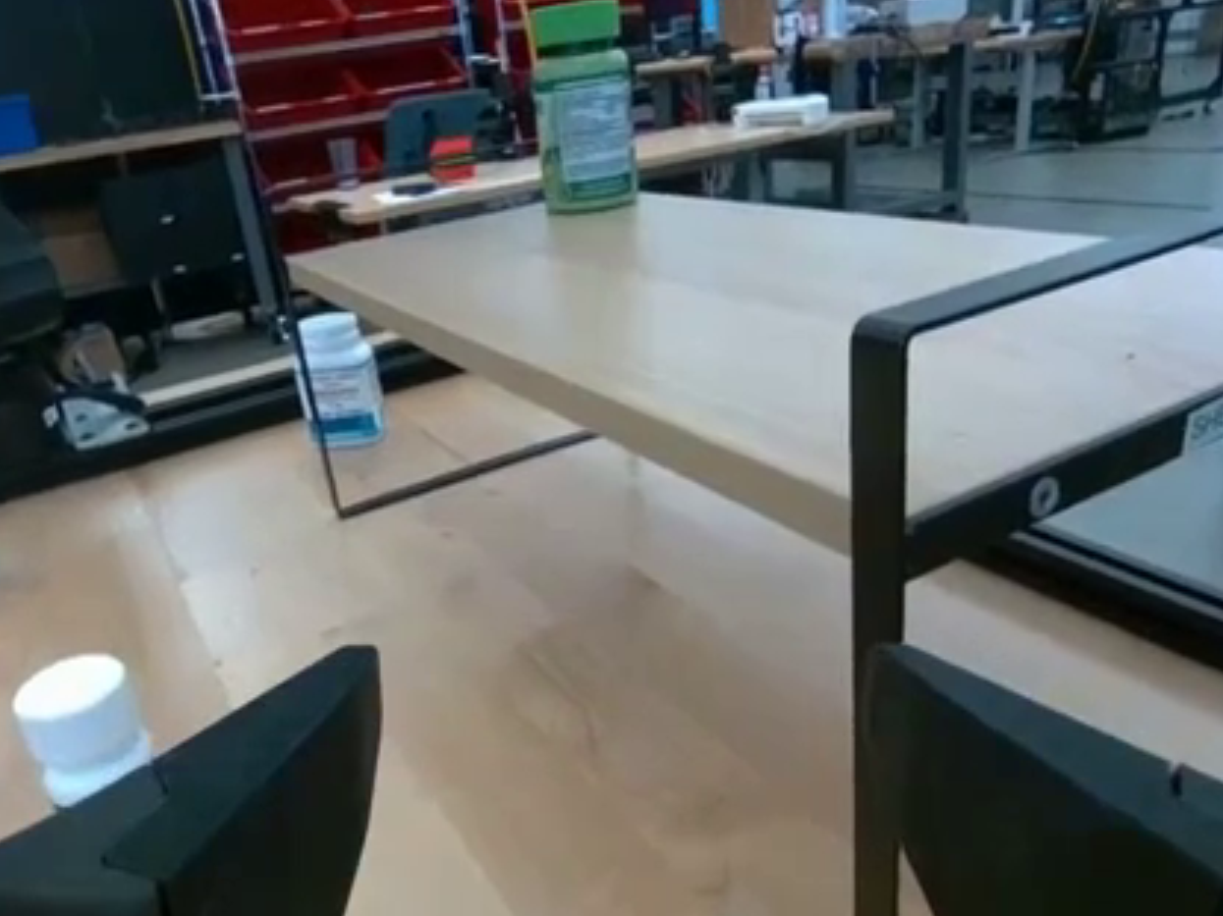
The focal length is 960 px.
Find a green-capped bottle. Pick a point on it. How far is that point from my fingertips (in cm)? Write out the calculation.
Where the fingertips would meet: at (622, 680), depth ≈ 10.9 cm
Green-capped bottle: at (579, 80), depth ≈ 45.4 cm
Ahead = object depth − fingertip depth = 45.4 − 10.9 = 34.5 cm
Right of the fingertips ≈ 1.3 cm
Down from the fingertips ≈ -22.7 cm
Total distance = √(ahead² + right² + down²) = √(34.5² + 1.3² + (-22.7)²) = 41.3 cm
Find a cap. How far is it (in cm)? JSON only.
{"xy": [75, 702], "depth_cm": 28.1}
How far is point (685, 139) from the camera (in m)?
2.910
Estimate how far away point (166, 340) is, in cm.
416.6
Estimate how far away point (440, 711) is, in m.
0.366
